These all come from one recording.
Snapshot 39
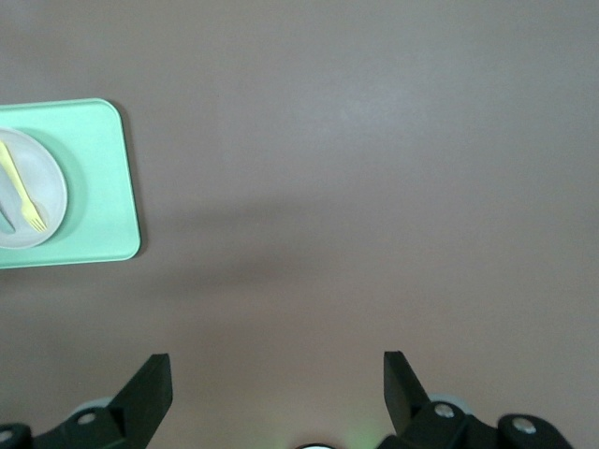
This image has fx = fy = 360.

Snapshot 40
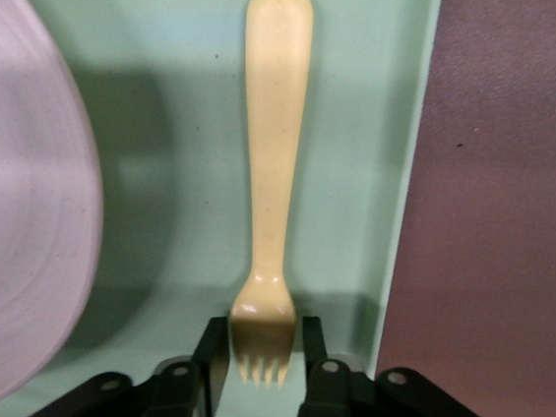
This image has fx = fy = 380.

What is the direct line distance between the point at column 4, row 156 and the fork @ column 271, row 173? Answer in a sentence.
It comes to 9.9 cm.
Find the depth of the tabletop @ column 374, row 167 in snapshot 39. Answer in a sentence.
Its depth is about 58.5 cm.
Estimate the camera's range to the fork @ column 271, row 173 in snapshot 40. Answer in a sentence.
Its depth is about 13.0 cm.
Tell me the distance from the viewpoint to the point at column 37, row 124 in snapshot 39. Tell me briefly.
58.0 cm.
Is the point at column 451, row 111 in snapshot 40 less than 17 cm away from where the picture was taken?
Yes
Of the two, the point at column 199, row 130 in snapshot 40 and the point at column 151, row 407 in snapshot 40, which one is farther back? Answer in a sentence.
The point at column 199, row 130 in snapshot 40, it's more distant.
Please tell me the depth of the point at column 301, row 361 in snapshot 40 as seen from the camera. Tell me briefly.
Depth: 16.5 cm.
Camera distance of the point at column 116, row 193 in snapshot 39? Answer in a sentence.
I'd say 60.3 cm.
